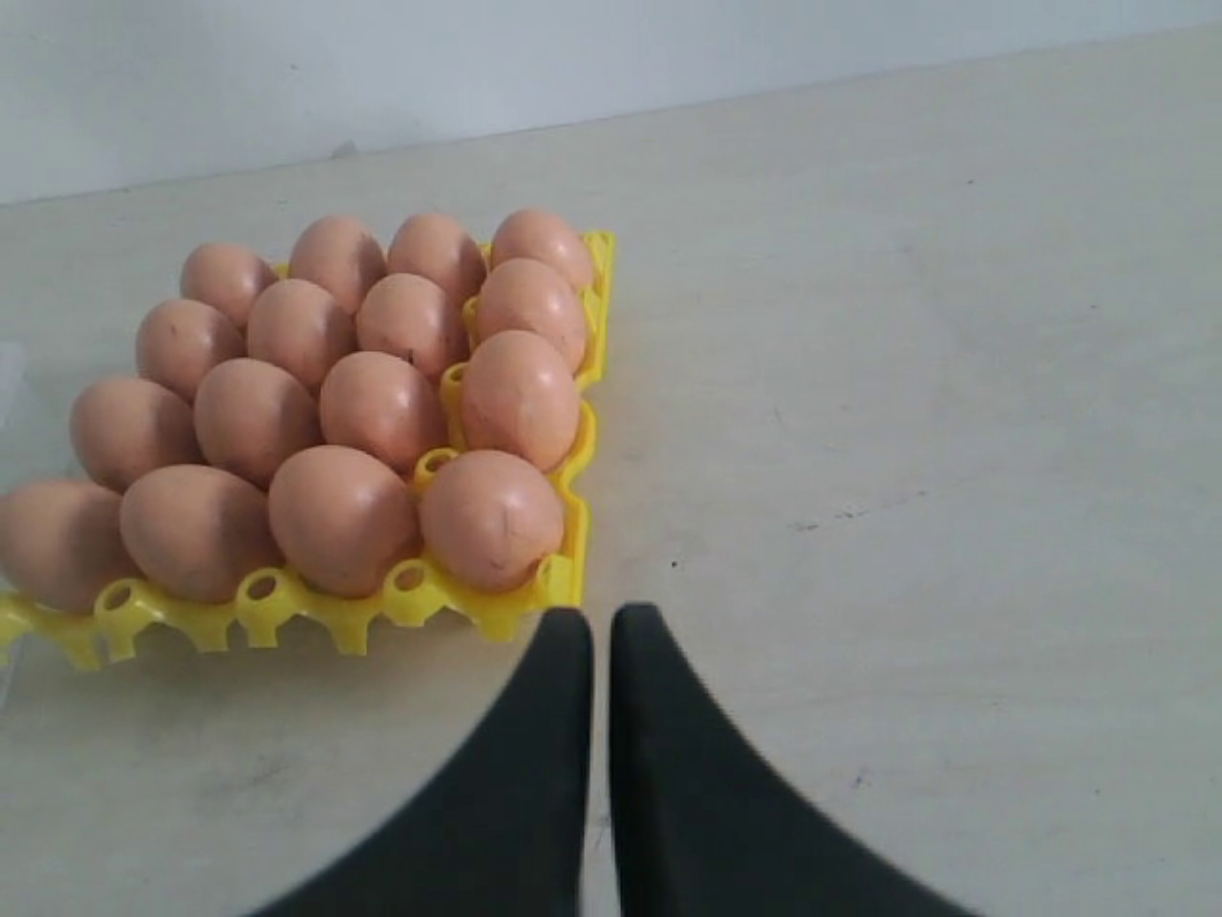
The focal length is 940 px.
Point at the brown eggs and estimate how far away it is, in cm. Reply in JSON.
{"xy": [493, 518], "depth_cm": 28.2}
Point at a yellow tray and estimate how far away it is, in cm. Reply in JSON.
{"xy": [506, 608], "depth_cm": 29.1}
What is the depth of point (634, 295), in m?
0.466
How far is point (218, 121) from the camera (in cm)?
64.6
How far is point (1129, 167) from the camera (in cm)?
49.5
